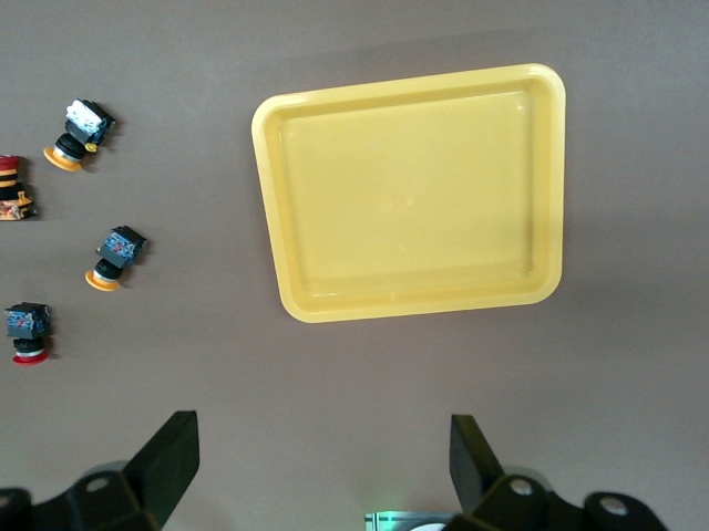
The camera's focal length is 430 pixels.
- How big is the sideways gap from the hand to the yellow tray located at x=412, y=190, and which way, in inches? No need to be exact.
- Something like 3 in right.
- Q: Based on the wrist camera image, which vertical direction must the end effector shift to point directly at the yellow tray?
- The gripper should go up.
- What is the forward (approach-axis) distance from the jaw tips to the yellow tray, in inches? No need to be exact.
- Roughly 14 in ahead of the tips.
